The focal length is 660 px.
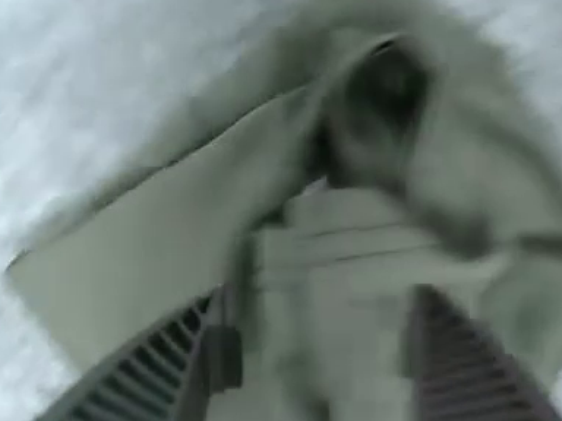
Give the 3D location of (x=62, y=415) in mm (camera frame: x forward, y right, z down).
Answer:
(95, -31, 29)

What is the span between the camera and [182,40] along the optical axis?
0.21 m

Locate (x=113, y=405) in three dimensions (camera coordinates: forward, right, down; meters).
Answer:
(0.098, -0.024, 0.028)

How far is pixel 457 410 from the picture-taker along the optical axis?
96 millimetres

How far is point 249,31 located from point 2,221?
10.2cm

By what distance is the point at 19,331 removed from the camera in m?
0.23

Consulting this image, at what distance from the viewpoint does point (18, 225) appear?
0.721 ft

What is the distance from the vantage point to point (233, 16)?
0.677ft

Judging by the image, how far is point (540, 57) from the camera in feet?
0.69

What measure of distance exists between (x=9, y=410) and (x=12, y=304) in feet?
0.13

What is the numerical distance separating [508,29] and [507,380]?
0.14m

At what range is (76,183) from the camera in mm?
217

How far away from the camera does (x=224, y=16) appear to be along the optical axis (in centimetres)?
20.6

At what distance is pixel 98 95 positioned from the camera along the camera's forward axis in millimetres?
211

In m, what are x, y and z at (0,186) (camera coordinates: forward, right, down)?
(0.217, -0.092, -0.008)
